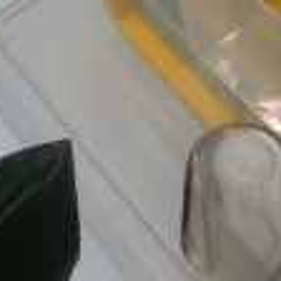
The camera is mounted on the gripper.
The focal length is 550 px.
How far off is point <164, 124> from whoever took this picture in centimetres? Just the number.
37.6

How far off is point <96, 259> from whoever took this picture in centimetres? Just the number.
34.1

How far off is point <109, 269> from whoever took this picture in centimetres? Just the number.
33.6

How far off is point <48, 264> from whoever took this picture in centimetres? Just the number.
8.6

How far off is point <66, 18> from whoever took this picture in centimetres? Just the number.
19.4

How far off is point <31, 171> from whoever took this picture in centimetres? Just the number.
8.5

